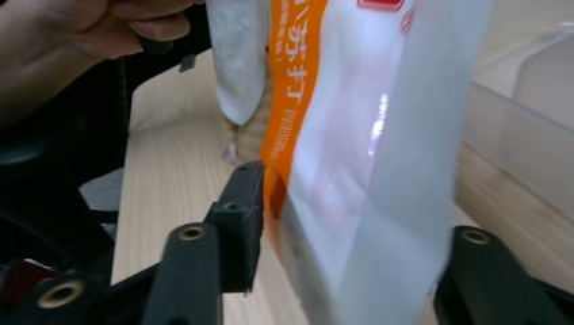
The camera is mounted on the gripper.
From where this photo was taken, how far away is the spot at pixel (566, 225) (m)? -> 0.129
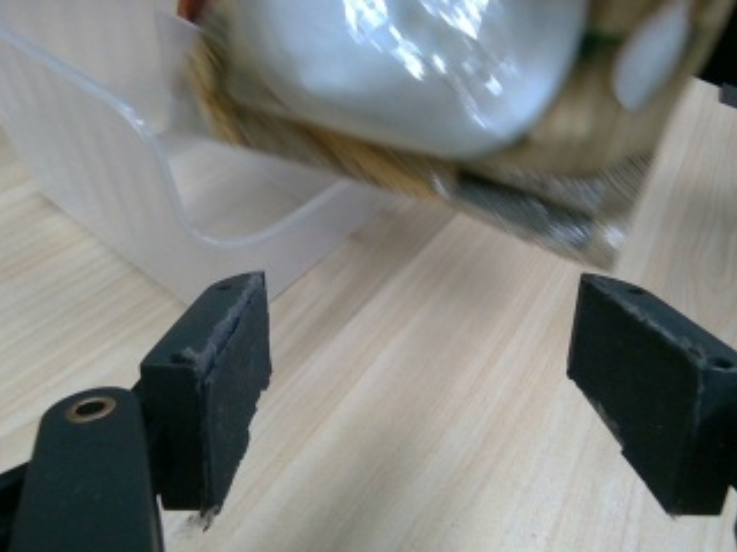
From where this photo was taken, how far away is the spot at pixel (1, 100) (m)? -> 0.178
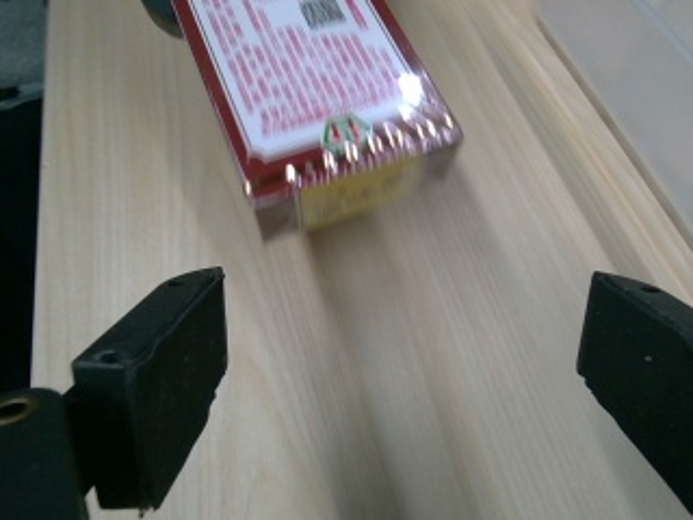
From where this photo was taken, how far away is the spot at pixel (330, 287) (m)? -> 0.167
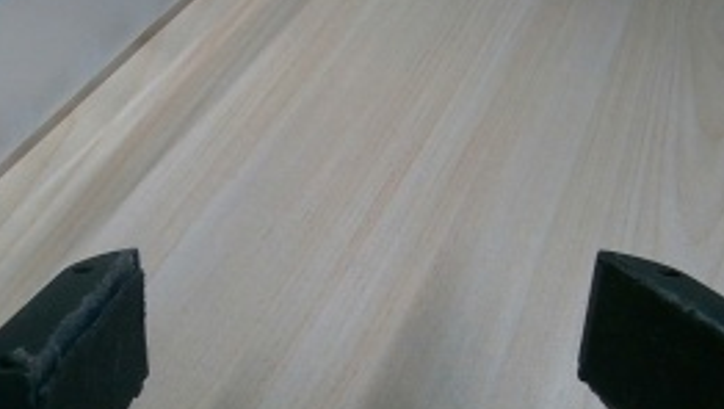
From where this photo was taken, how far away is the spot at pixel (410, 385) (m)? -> 0.137
